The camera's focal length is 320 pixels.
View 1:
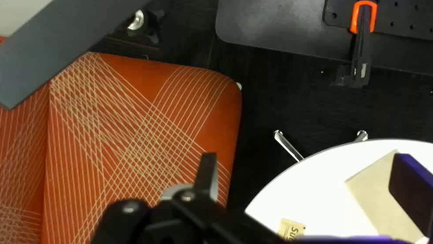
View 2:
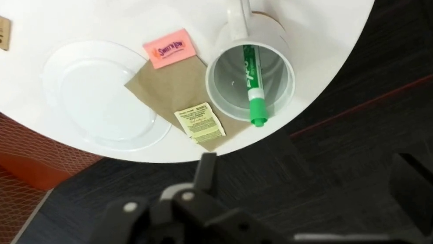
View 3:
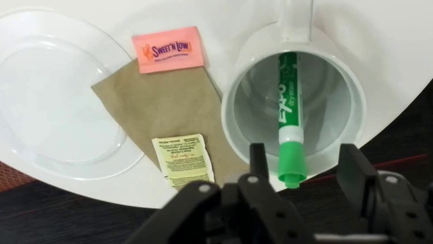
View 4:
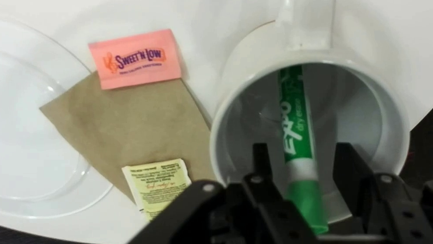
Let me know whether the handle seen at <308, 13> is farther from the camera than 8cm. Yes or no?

yes

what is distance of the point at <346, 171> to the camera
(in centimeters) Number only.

14.5

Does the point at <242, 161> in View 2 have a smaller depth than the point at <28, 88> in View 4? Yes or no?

no

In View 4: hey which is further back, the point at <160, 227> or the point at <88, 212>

point at <88, 212>

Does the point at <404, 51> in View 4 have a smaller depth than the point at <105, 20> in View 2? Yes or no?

yes

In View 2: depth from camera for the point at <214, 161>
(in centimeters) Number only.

14.5

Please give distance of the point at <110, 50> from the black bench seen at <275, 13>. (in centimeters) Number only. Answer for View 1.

102.8

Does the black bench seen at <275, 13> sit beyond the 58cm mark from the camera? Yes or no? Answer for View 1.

no

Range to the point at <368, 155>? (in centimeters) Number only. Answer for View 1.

52.6

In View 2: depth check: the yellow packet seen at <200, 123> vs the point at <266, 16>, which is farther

yellow packet seen at <200, 123>

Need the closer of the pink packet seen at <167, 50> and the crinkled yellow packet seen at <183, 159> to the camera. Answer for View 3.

pink packet

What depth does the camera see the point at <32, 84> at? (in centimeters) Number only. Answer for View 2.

48.0

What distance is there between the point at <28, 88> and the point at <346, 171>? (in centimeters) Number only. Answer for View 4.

23.6

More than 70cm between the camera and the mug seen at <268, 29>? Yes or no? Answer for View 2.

no

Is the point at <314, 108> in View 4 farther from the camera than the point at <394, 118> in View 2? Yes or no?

no

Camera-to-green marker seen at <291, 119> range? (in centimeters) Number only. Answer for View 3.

21.6

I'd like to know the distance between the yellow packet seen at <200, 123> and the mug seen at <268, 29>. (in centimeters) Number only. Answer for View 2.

20.3

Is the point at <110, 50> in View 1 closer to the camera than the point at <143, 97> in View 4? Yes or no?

no

